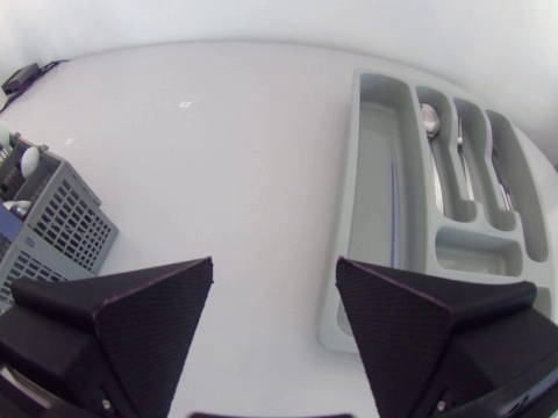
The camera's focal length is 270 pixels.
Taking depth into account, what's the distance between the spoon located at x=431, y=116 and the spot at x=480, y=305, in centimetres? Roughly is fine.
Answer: My estimate is 38cm.
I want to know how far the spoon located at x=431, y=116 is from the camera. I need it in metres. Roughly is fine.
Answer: 0.33m or so.
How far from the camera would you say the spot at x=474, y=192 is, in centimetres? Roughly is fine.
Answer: I'd estimate 28cm.
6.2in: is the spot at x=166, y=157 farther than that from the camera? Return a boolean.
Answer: True
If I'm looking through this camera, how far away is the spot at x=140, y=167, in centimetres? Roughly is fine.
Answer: The camera is 31cm from the spot at x=140, y=167.
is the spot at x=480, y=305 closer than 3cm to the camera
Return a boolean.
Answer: False
